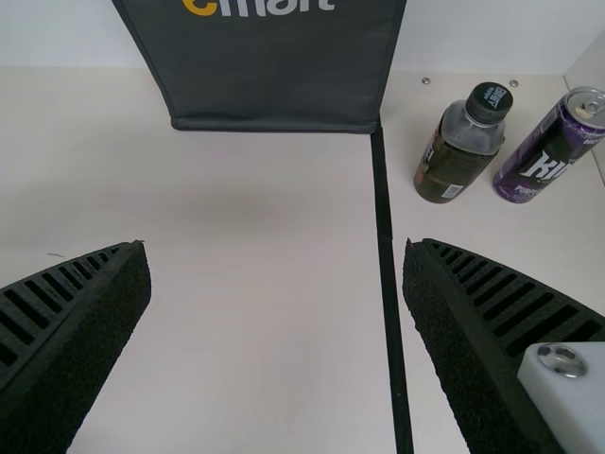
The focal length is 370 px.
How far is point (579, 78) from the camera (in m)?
0.57
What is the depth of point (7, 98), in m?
0.56
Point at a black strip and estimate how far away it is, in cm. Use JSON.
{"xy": [387, 256], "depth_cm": 46.2}
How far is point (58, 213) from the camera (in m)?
0.48
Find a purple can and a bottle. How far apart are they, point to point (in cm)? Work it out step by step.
Purple can: pixel (558, 142), depth ~ 38.8 cm
Bottle: pixel (460, 146), depth ~ 38.7 cm
Difference in the image plane ~ 10.5 cm
Depth difference = 38.8 - 38.7 = 0.1 cm
Distance = sqrt(difference in the image plane**2 + depth difference**2) = sqrt(10.5**2 + 0.1**2) = 10.5 cm
